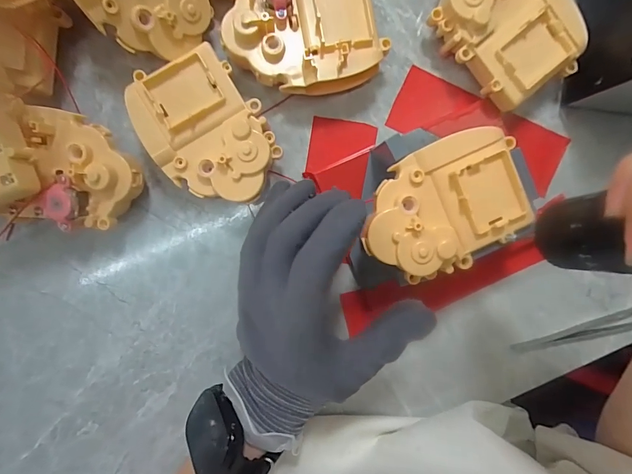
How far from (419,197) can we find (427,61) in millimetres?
117

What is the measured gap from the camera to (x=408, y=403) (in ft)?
0.93

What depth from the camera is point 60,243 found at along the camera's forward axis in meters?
0.26

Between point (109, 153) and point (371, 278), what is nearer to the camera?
point (109, 153)

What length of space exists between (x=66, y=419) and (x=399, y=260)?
10.56 inches

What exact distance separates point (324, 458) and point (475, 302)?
159 mm

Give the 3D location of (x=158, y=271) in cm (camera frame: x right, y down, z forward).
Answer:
(-11.3, 2.5, 26.1)

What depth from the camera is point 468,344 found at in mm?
280

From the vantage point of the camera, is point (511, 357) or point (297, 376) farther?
point (511, 357)

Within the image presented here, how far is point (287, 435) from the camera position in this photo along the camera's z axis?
21.8cm

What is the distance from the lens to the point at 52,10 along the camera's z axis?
22.6 centimetres

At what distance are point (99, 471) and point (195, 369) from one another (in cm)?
10.6

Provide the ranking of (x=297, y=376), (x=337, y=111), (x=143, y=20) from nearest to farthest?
(x=297, y=376) < (x=143, y=20) < (x=337, y=111)

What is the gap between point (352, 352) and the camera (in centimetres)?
19.4

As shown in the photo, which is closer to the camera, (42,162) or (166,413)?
(42,162)

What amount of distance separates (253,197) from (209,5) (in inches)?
5.02

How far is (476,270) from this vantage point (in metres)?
0.28

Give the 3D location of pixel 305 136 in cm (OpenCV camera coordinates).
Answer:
(-0.8, -7.2, 26.4)

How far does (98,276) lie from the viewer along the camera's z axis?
0.857ft

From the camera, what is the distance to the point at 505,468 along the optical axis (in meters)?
0.21

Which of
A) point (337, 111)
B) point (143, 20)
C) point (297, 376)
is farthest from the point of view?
point (337, 111)

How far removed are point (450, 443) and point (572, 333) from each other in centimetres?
13.4

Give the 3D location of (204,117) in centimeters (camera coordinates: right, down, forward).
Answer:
(-7.0, -7.5, 22.8)
